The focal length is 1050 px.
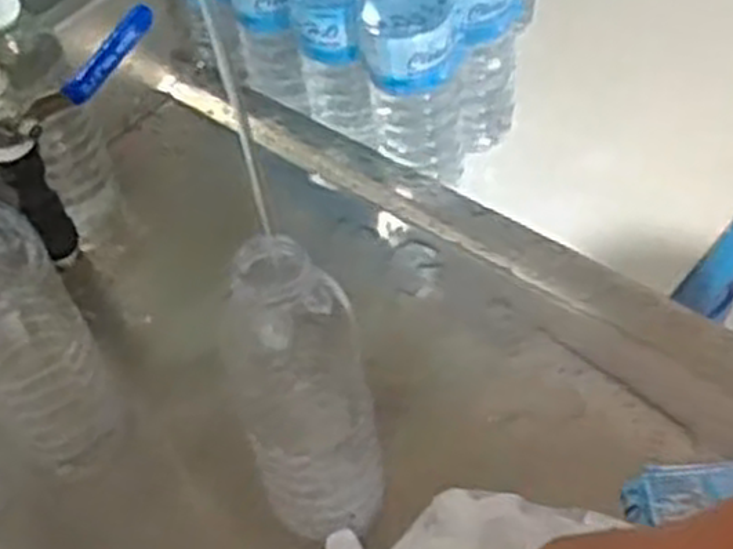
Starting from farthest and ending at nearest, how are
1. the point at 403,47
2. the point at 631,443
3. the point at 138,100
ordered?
the point at 138,100, the point at 403,47, the point at 631,443

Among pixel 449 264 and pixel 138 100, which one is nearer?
pixel 449 264

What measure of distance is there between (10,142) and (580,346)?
34.8 cm

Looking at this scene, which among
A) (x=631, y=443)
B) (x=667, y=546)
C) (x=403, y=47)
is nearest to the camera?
(x=667, y=546)

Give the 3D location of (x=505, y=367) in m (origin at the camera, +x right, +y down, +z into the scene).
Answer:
(0.082, 0.055, 0.613)

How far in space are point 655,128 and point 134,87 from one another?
388 millimetres

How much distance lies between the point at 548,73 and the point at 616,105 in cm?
5.9

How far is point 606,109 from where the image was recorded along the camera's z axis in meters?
0.803

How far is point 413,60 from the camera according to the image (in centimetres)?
65.8

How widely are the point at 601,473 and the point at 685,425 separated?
5.6cm

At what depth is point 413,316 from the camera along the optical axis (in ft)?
2.097

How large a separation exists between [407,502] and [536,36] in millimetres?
438

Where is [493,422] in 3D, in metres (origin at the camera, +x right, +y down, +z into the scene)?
(0.072, 0.084, 0.590)

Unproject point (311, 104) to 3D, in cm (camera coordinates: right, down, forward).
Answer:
(-3.8, -12.1, 75.6)

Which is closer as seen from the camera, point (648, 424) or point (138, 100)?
point (648, 424)

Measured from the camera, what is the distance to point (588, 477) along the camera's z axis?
1.846 feet

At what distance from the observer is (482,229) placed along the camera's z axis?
2.227 ft

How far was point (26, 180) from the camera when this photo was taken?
0.640m

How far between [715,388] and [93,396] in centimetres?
35.0

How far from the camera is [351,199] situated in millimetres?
715

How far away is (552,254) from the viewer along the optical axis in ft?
2.152

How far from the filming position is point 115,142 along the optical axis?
778 mm
